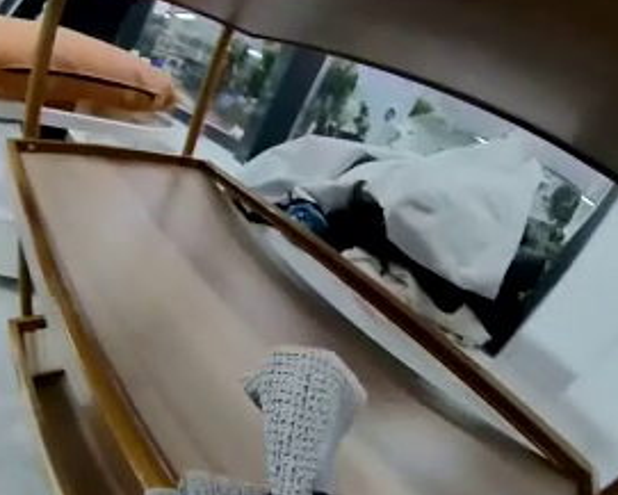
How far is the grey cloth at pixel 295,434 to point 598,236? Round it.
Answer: 17 inches
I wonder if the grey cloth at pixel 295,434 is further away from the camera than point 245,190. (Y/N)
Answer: N
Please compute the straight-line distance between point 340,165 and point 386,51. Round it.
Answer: 15 inches
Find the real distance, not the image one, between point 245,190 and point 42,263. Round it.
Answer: 13 inches
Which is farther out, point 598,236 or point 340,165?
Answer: point 340,165
